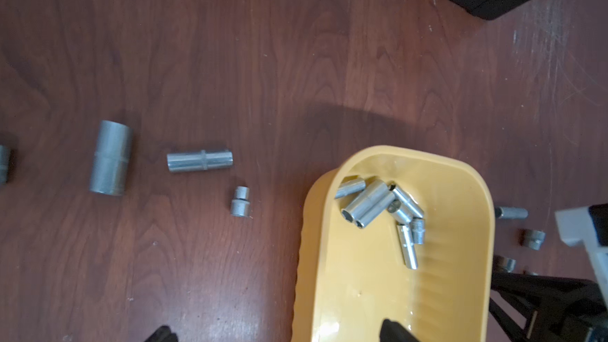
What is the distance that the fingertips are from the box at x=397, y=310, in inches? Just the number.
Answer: 8.2
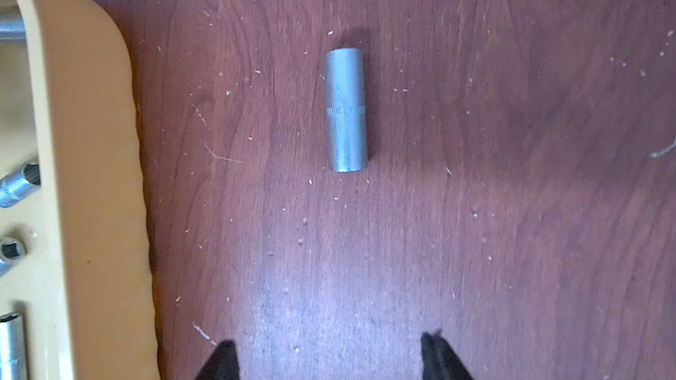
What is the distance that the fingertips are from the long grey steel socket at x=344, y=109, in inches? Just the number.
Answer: 3.7
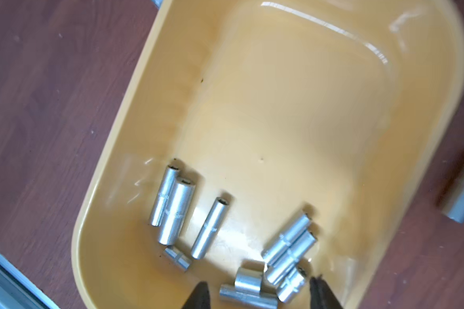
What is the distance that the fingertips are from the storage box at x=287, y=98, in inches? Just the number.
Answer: 5.4
